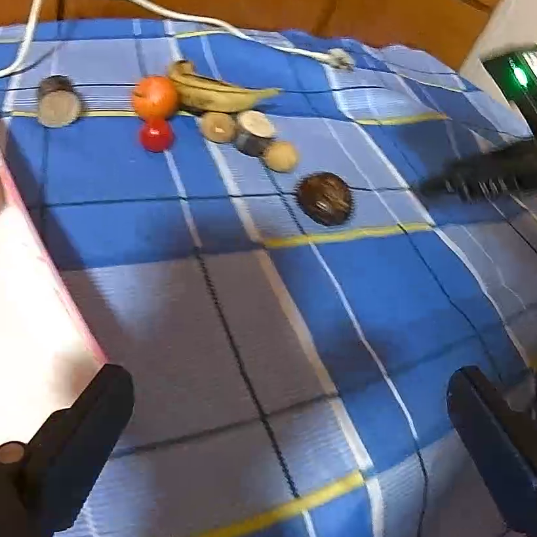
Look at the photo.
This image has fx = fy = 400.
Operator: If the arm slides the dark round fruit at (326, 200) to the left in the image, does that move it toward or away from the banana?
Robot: toward
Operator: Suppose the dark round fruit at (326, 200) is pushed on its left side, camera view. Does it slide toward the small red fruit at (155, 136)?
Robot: no
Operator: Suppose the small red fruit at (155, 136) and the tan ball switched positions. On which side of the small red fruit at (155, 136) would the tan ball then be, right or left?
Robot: left
